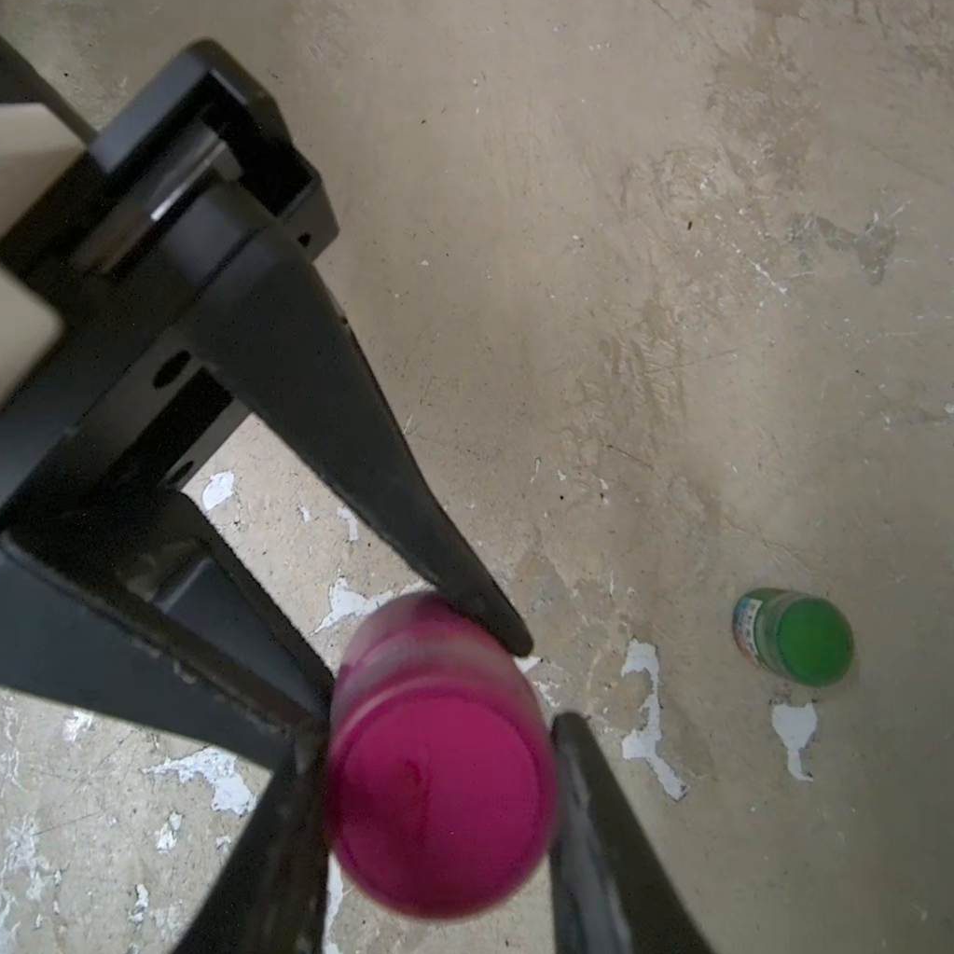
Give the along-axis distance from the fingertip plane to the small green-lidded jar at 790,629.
~12.6 centimetres
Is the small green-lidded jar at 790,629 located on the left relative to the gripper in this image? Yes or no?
No
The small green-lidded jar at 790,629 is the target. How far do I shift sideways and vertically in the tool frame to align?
Right: 14.4 centimetres, then down: 10.3 centimetres
